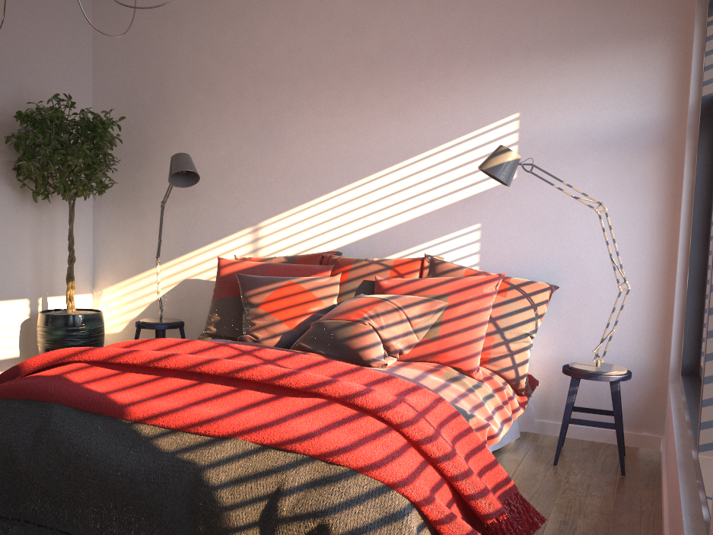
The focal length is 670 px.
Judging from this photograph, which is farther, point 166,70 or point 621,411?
point 166,70

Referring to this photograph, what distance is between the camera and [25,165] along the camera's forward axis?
4.41 m

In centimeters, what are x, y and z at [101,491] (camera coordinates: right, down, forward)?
(-85, 75, 222)

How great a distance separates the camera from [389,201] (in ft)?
14.1

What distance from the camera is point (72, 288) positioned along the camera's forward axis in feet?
15.3

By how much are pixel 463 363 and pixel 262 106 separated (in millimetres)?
2398

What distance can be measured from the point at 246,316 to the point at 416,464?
1.87 meters

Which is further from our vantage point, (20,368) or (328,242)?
(328,242)

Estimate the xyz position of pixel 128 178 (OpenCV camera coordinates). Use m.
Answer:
(-1.73, -0.68, 5.15)

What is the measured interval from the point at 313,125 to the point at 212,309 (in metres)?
1.41

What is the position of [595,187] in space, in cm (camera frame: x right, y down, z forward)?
(133, -44, 380)

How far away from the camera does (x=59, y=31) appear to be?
195 inches

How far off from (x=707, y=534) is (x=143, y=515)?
1.65 metres

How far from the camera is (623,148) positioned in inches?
147

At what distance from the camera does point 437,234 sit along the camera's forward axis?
4.18 metres

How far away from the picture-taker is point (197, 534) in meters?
2.10

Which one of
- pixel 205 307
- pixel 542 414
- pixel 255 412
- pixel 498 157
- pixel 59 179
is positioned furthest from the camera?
pixel 205 307

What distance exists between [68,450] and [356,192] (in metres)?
2.58

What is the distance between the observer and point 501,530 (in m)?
2.09

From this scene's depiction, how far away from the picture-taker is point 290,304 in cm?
371

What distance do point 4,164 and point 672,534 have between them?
446 centimetres

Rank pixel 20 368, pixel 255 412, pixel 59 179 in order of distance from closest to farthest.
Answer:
1. pixel 255 412
2. pixel 20 368
3. pixel 59 179

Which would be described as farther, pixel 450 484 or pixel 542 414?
pixel 542 414
